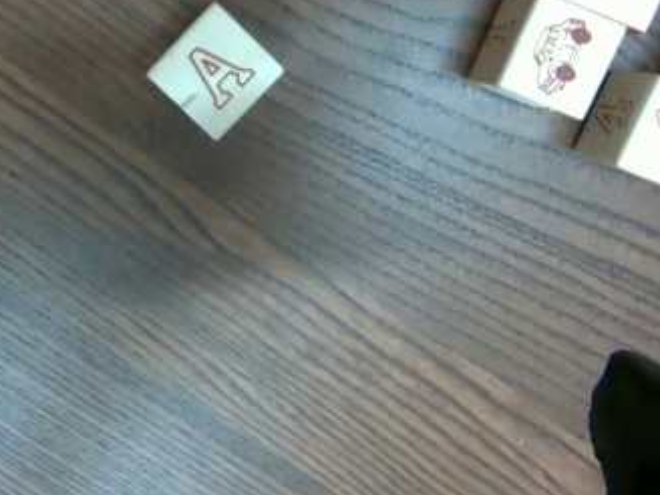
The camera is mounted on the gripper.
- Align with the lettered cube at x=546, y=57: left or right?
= right
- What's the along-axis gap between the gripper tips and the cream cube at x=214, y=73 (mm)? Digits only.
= 114
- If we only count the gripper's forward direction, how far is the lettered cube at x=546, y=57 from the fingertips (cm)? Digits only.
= 11.6
